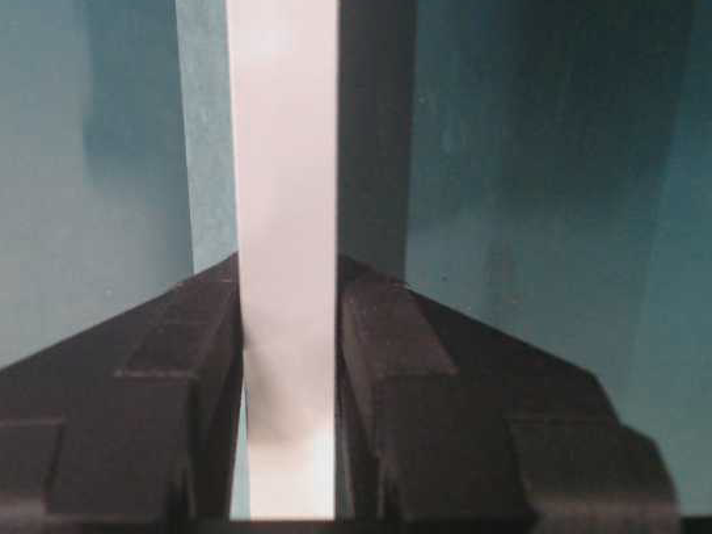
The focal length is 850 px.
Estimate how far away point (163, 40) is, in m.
0.168
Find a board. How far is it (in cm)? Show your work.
Pixel: (282, 167)
Endpoints: (236, 211), (336, 211)
Span in pixels = 336 − 236 = 100 px
Physical span ≈ 1.4 cm
Distance from the camera = focal length × physical span ÷ span in pixels = 850 × 1.4 ÷ 100 = 11.9 cm
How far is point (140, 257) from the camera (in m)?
0.187
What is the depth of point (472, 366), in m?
0.095
